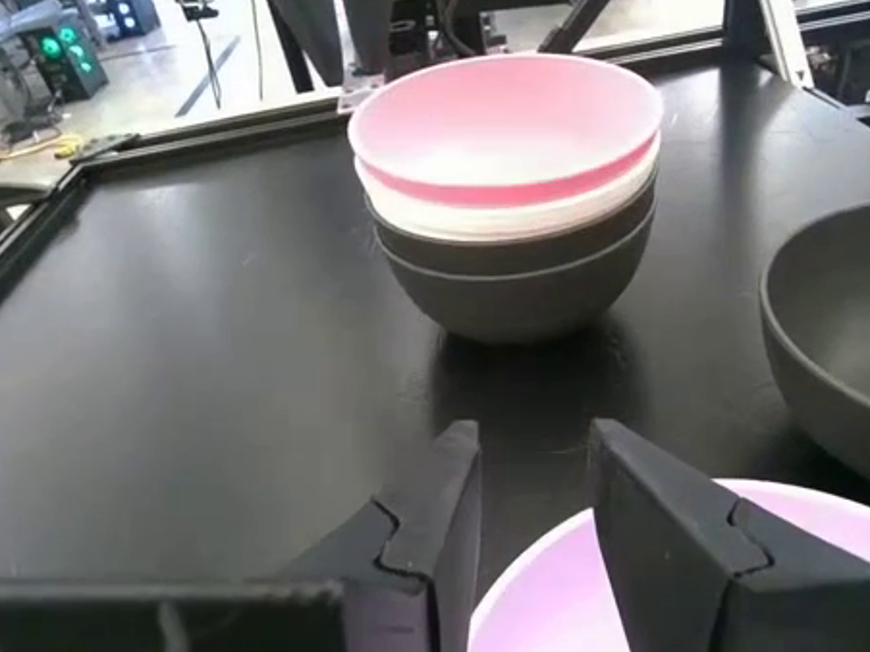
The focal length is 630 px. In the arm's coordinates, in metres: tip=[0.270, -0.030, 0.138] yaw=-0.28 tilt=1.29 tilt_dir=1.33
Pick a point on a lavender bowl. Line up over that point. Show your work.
Lavender bowl: at (552, 612)
Going straight down, the gripper lands: below the image
Offset right in the image ~ -0.002 m
Offset up in the image ~ 0.023 m
Image right, in the arm's axes = (cos(yaw), sin(yaw)) = (cos(-0.28), sin(-0.28)) = (0.961, -0.276)
Image up, in the arm's axes = (-sin(yaw), cos(yaw)) = (0.276, 0.961)
Move = offset right * image right + offset up * image up = -0.002 * (0.961, -0.276) + 0.023 * (0.276, 0.961) = (0.004, 0.023) m
Target = tip + move = (0.270, -0.030) + (0.004, 0.023) = (0.274, -0.007) m
Distance to move = sqrt(0.004**2 + 0.023**2) = 0.023 m
Lined up to begin with (within 0.02 m)? 0.023 >= 0.02, so no
